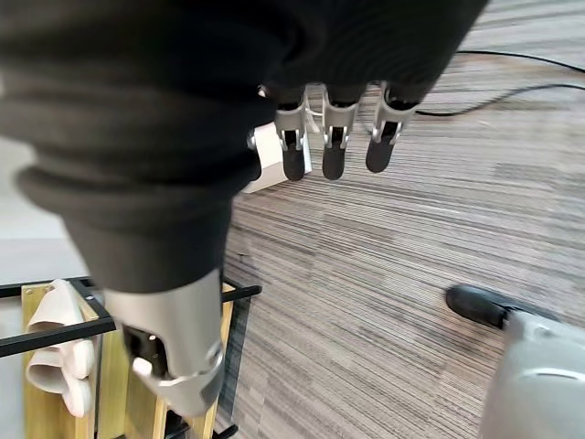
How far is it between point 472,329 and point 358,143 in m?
0.46

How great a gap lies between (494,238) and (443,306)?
16.2 centimetres

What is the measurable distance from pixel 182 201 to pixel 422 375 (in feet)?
2.32

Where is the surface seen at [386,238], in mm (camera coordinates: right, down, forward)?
(244, 14, 648)

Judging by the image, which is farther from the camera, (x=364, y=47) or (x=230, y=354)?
(x=230, y=354)

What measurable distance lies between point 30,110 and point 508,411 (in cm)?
35.6

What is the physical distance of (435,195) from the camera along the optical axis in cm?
58.8

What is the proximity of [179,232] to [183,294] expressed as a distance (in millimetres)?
16

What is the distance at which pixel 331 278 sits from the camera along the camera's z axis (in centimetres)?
73.1

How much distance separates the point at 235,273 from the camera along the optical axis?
0.95m

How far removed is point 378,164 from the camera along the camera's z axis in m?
0.19

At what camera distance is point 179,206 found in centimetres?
5.8

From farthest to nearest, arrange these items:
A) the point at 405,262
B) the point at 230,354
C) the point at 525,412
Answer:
the point at 230,354, the point at 405,262, the point at 525,412

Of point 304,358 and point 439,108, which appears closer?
point 439,108

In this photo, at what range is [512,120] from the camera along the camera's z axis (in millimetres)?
512

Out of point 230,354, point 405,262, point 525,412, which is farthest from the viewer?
point 230,354

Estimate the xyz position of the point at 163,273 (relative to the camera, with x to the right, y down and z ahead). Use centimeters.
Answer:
(-2.5, 0.9, 6.3)

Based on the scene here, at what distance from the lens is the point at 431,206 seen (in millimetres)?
593

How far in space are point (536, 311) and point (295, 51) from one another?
647 millimetres

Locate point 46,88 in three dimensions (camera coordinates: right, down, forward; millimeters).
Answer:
(-36, -22, 45)

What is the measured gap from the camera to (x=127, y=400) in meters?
0.79

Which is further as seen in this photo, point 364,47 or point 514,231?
point 514,231

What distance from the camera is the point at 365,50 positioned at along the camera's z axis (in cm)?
6.5
